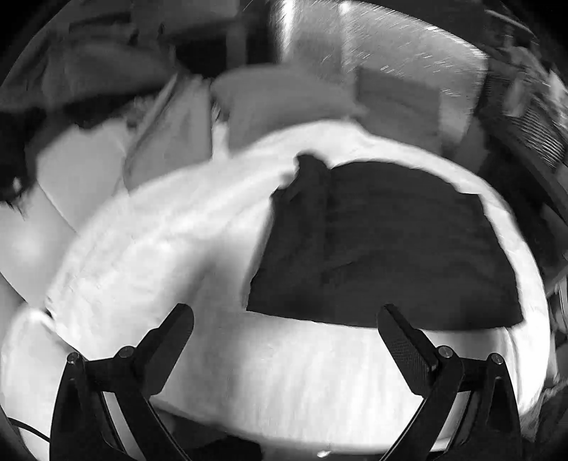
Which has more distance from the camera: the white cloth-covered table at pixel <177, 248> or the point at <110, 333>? the white cloth-covered table at pixel <177, 248>
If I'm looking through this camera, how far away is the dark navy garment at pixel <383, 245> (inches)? 10.4 in
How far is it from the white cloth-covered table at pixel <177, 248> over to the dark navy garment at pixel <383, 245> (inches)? 12.5 in
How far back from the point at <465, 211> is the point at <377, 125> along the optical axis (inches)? 14.8 in
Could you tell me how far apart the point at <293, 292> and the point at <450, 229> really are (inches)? 11.1 in
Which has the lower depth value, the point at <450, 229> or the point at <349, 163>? the point at <450, 229>
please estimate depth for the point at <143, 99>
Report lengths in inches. 17.4 in
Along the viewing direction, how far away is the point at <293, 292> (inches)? 9.8 in
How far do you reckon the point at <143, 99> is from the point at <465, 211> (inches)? 34.5 in
